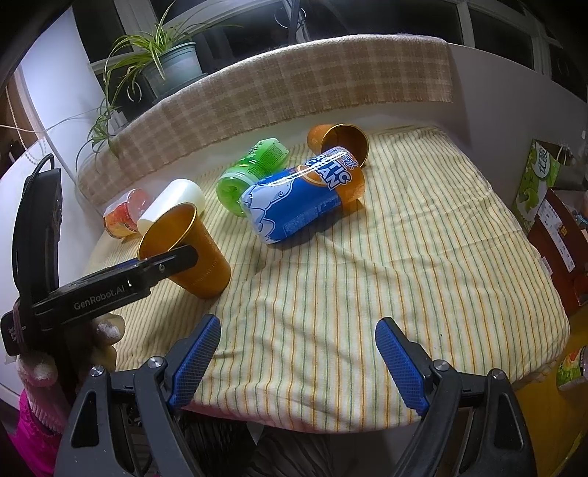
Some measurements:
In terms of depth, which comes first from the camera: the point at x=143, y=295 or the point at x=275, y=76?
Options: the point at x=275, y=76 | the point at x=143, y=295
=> the point at x=143, y=295
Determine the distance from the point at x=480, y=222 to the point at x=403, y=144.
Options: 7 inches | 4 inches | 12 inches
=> 7 inches
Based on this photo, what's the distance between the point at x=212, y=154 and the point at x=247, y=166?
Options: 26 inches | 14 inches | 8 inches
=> 8 inches
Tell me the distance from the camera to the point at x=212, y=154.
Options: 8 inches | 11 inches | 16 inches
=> 16 inches
